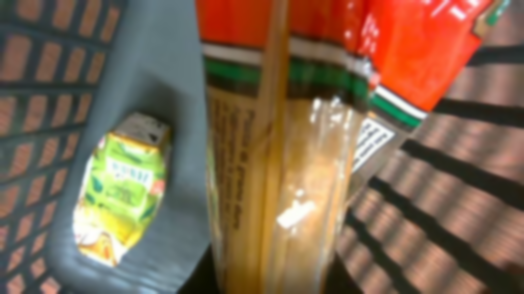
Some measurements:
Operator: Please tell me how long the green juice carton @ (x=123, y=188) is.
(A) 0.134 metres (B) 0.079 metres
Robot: (A) 0.134 metres
